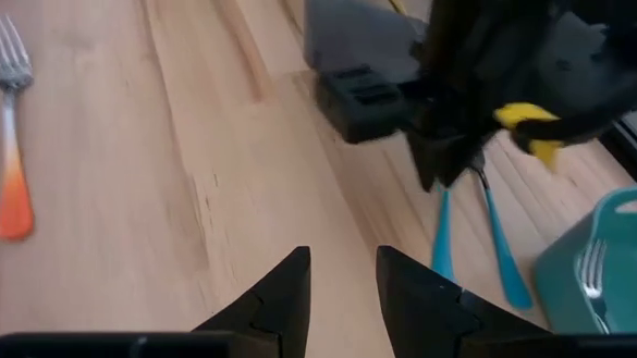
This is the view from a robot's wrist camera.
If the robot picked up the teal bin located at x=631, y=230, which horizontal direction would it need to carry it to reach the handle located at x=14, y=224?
Left
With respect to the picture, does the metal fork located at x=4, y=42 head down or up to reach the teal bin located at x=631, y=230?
Down
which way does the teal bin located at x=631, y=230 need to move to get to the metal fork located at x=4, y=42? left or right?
Left
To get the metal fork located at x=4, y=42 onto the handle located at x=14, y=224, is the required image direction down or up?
Down
